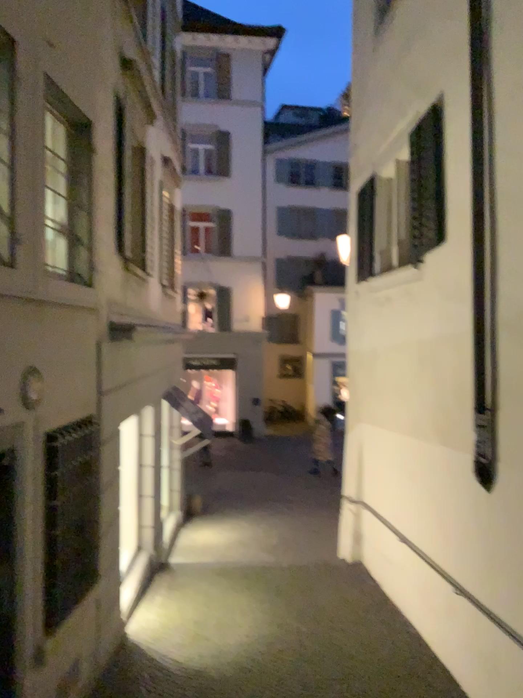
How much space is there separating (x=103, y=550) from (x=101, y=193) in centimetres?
297

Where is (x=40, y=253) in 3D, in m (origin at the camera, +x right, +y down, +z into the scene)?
(-1.39, -0.56, 3.68)

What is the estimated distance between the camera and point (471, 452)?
4641mm

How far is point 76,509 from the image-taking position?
4.22 m

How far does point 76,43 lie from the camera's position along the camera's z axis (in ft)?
14.3

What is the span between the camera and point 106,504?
4.79 metres

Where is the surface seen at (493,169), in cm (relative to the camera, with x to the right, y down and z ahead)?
(173, -128, 433)

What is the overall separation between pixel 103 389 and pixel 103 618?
189cm

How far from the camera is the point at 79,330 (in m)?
4.36

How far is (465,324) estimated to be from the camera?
4.84 meters

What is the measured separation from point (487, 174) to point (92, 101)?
318cm

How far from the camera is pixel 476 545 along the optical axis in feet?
15.5

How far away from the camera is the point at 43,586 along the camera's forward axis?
378cm

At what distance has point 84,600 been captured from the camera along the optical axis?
4.38 m

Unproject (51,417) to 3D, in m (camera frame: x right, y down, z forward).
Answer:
(-1.40, 0.51, 3.90)
